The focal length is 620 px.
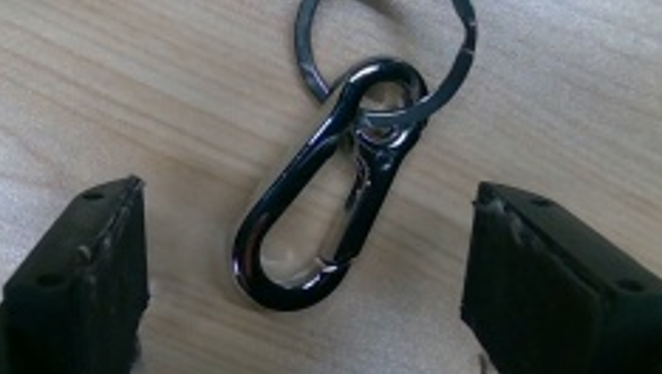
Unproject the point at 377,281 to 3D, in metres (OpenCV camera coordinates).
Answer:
(0.009, 0.018, 0.119)

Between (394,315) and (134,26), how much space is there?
0.236ft

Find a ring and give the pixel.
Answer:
[386,21]

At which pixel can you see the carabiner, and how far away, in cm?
(315, 196), 11.4 cm

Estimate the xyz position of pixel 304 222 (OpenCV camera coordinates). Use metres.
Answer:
(-0.005, 0.007, 0.115)

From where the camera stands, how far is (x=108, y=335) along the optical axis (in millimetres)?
73

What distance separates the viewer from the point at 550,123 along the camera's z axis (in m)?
0.121

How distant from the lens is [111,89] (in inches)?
4.14

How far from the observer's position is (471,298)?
0.356 ft

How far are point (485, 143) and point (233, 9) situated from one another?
0.171ft

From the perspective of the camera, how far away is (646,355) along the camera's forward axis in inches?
2.81

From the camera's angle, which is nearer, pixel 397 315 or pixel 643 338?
pixel 643 338

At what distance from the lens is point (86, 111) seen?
0.344ft

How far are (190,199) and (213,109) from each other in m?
0.017

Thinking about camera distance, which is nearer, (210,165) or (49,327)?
(49,327)

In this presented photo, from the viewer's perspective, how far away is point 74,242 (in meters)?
0.070

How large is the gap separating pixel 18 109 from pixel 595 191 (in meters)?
0.108

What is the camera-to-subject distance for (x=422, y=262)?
0.393 ft

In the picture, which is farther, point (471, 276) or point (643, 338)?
point (471, 276)
